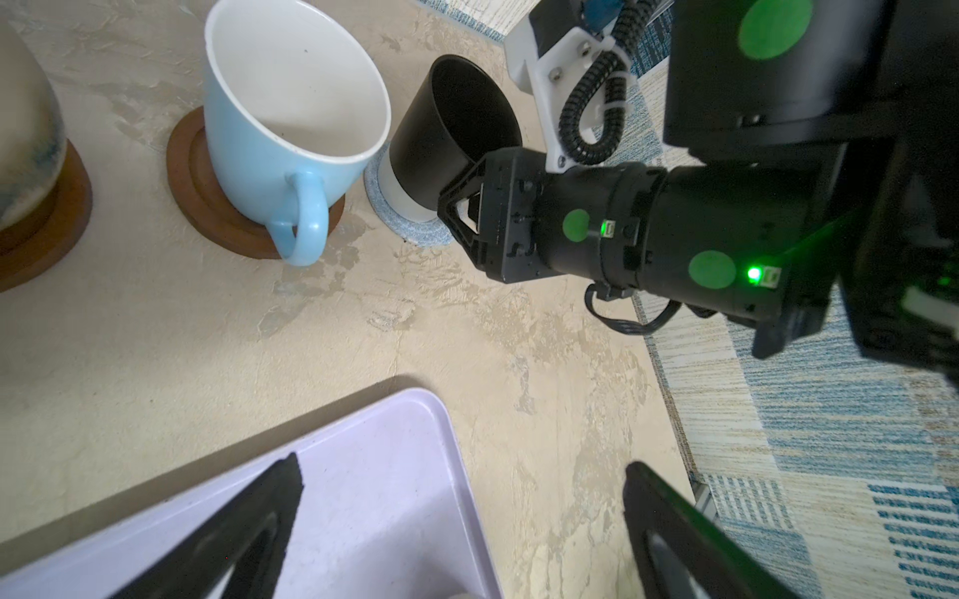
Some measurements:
Please estimate the fingertips' distance from the light blue cup seen at column 297, row 101.
8.6 inches
Move the end effector until it points at the dark brown coaster seen at column 205, row 204 — how far in each direction, sideways and vertical?
Left 6.1 inches, then up 1.5 inches
Given the gripper's current pointing direction, how far ahead of the fingertips is the dark brown coaster seen at column 205, row 204?
5.9 inches
